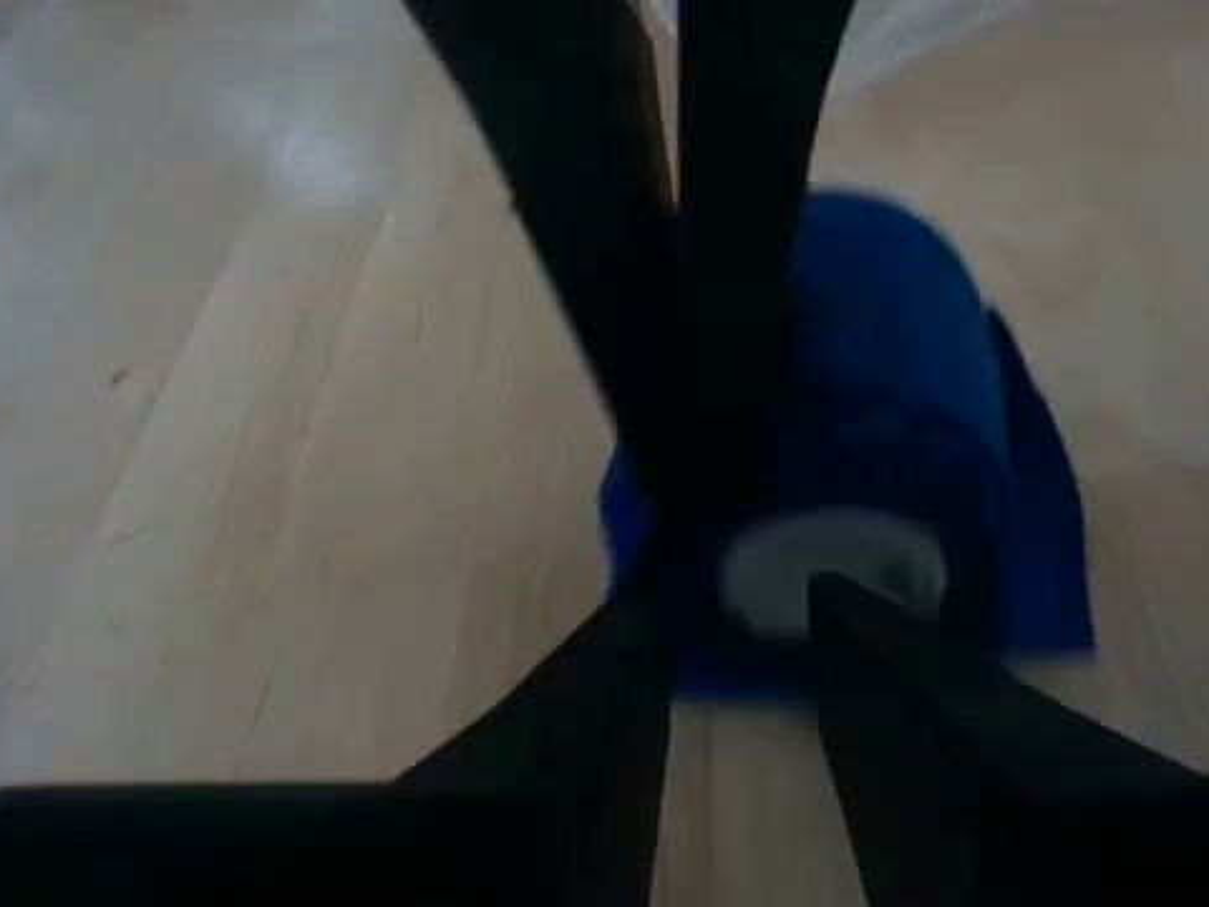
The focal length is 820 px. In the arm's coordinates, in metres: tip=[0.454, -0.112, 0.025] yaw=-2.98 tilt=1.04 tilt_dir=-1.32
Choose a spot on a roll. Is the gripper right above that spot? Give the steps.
Roll: pixel (910, 401)
Spot straight below the gripper: (738, 603)
Error right in the picture: about 0.022 m
Error up in the picture: about 0.006 m
Picture right, in the arm's axes = (cos(yaw), sin(yaw)) = (cos(-2.98), sin(-2.98)) = (-0.987, -0.161)
Picture up, in the arm's axes = (-sin(yaw), cos(yaw)) = (0.161, -0.987)
Move = error right * picture right + error up * picture up = 0.022 * (-0.987, -0.161) + 0.006 * (0.161, -0.987) = (-0.021, -0.009) m
New position = tip + move = (0.454, -0.112) + (-0.021, -0.009) = (0.433, -0.121) m
Distance to move = sqrt((-0.021)^2 + (-0.009)^2) = 0.023 m
Lined up (within 0.02 m)? 0.023 >= 0.02, so no
